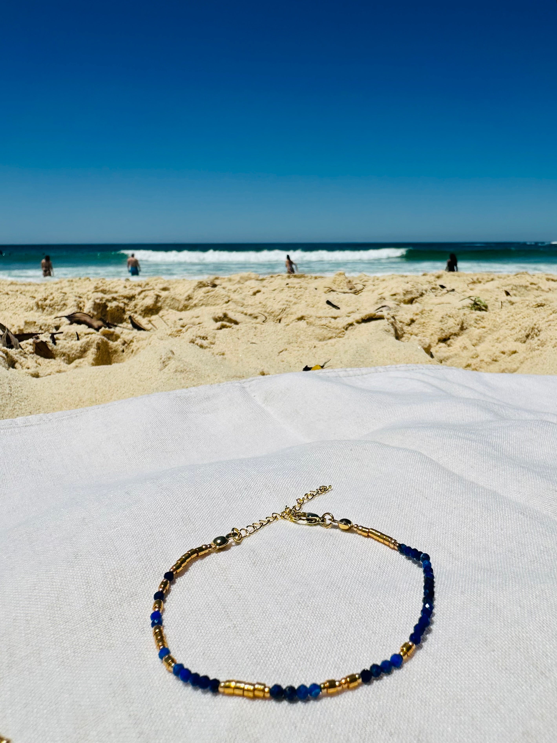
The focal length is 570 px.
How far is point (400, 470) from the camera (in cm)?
15.9
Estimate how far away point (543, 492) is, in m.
0.152
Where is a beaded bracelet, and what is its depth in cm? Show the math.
Location: (302, 688)
Edges: (155, 637), (431, 585)
Size in pixels = sqrt((431 - 155)^2 + (637 - 585)^2) = 281 px
True size: about 6.2 cm
Distance = focal length * true size / size in pixels = 570 * 6.2 / 281 = 12.6 cm
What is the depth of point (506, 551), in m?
0.140
